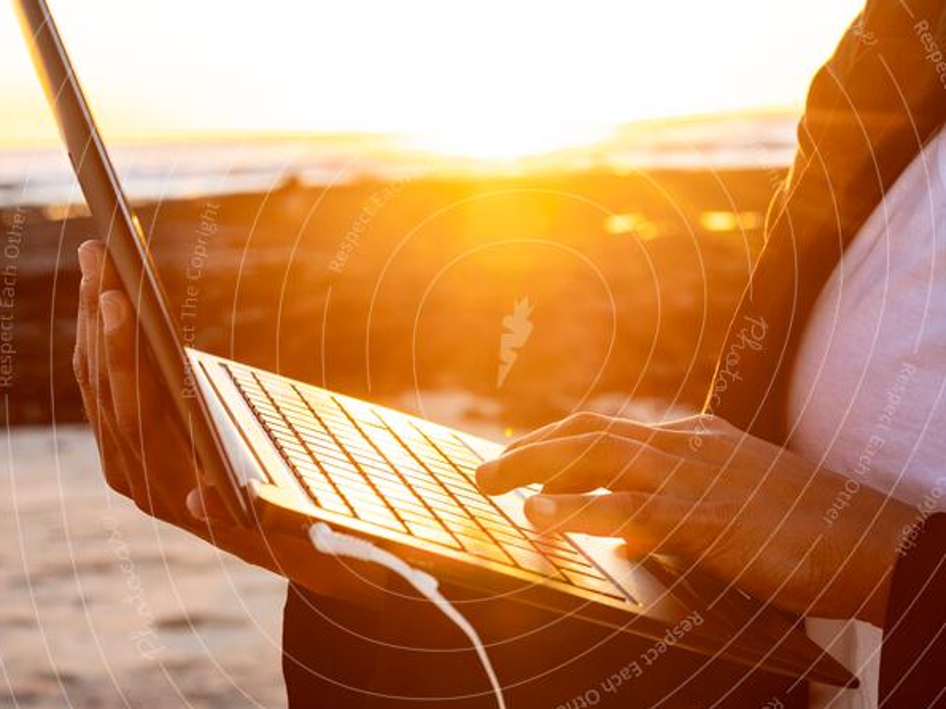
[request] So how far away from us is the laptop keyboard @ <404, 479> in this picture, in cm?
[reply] 93.2
